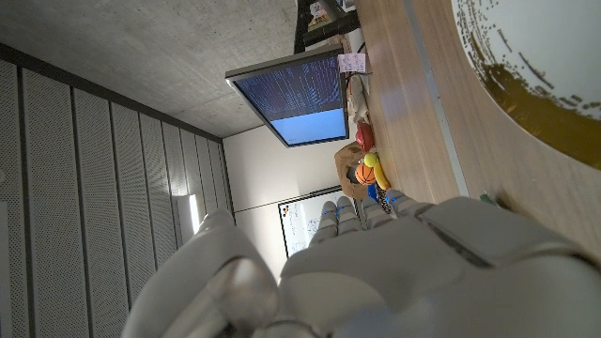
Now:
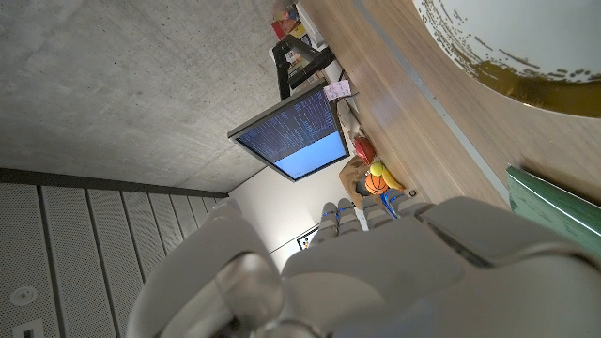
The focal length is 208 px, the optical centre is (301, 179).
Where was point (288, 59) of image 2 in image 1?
[313, 12]
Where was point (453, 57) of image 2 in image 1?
[467, 50]
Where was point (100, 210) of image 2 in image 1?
[84, 114]
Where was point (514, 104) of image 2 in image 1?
[512, 127]
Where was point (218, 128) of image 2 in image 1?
[224, 66]
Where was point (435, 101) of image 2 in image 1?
[438, 102]
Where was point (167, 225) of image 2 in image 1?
[153, 151]
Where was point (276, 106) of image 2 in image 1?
[283, 59]
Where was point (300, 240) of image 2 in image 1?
[281, 205]
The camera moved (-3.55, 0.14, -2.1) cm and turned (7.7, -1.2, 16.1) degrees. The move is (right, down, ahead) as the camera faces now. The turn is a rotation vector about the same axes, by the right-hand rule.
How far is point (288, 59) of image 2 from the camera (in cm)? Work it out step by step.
Match in image 1: (313, 12)
Lens distortion: small, but non-square pixels can throw off triangulation
Estimated depth: about 90.9 cm
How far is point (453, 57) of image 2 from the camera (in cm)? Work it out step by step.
Match in image 1: (467, 50)
Lens distortion: small, but non-square pixels can throw off triangulation
Estimated depth: about 19.0 cm
